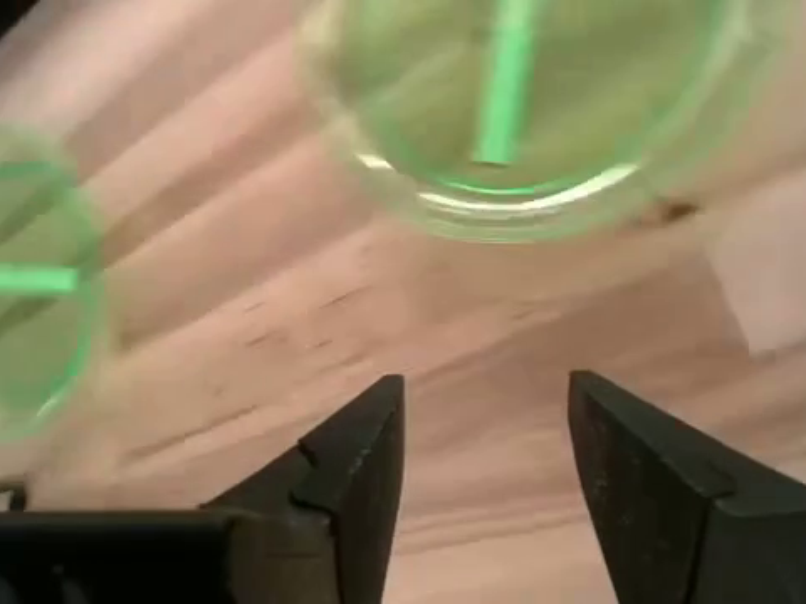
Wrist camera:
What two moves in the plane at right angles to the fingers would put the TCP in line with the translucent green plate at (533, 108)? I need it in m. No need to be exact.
0.02 metres right, 0.05 metres up
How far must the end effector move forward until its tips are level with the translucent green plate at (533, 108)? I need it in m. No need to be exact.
approximately 0.09 metres
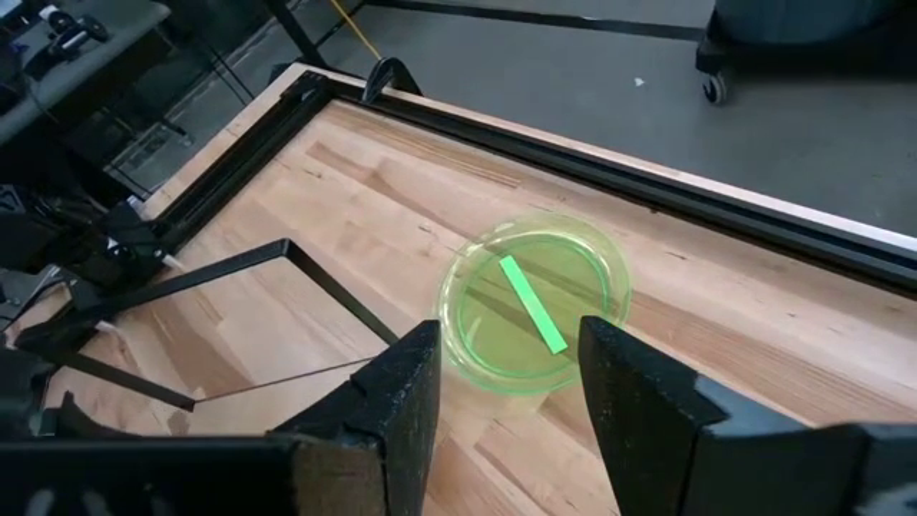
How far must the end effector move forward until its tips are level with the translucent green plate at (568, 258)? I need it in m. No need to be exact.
approximately 0.26 metres
